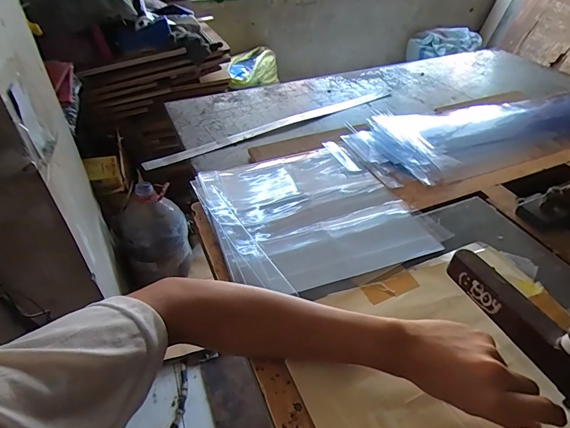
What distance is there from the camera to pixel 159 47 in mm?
1345

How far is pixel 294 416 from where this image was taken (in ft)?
1.136

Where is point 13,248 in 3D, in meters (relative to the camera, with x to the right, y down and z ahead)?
(-0.556, 0.071, 0.758)

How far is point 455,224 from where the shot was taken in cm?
54.5

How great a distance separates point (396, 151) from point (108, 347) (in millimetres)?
548

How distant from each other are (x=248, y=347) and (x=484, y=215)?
41.0 cm

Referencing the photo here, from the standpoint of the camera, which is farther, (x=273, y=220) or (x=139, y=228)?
(x=139, y=228)

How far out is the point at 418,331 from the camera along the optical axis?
13.45 inches

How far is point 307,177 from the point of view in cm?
63.1

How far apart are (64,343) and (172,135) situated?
1373 mm

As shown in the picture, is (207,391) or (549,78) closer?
(549,78)

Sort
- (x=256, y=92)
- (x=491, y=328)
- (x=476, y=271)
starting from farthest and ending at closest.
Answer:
(x=256, y=92) > (x=491, y=328) > (x=476, y=271)

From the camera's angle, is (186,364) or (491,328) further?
(186,364)

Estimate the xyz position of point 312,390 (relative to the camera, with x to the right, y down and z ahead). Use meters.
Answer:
(0.027, 0.172, 0.360)

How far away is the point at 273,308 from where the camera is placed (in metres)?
0.373

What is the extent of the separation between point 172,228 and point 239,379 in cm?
57.1

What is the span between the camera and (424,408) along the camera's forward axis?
1.143ft

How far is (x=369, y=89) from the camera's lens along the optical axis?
0.951 m

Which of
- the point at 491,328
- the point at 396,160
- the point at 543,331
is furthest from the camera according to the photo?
the point at 396,160

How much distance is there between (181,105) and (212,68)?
2.425 feet

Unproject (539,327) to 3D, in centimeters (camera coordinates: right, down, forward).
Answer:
(22.1, 9.8, 32.0)

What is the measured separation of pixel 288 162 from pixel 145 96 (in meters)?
1.027

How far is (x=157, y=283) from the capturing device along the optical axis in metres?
0.399
